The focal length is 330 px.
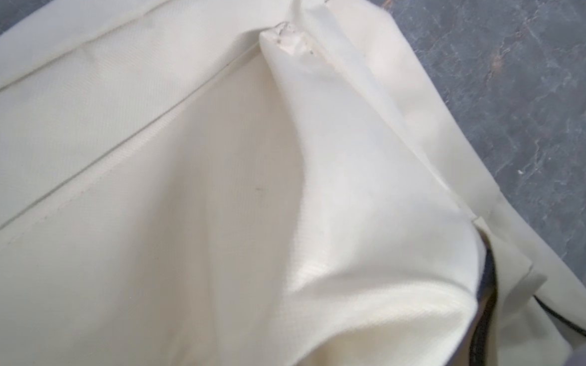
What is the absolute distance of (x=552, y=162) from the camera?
33.4 cm

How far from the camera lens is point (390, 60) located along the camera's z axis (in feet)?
0.891

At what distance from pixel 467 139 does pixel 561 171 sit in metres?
0.098

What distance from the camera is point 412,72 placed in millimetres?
280

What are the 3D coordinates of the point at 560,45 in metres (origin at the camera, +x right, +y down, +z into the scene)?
(0.251, -0.122, 0.381)

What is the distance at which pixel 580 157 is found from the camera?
34.9 centimetres

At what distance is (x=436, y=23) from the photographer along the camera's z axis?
1.067 ft

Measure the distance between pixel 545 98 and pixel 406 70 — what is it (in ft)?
0.524

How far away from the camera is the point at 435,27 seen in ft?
1.061

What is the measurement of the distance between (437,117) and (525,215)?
10.9cm

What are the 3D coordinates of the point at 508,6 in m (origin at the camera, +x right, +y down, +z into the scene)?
(0.196, -0.153, 0.367)

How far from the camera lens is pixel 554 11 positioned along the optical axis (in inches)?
15.39

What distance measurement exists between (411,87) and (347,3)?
0.246 ft

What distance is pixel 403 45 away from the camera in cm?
28.0

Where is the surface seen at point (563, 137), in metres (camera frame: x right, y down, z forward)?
(0.236, -0.036, 0.348)

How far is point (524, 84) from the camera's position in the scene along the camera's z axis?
1.138 feet
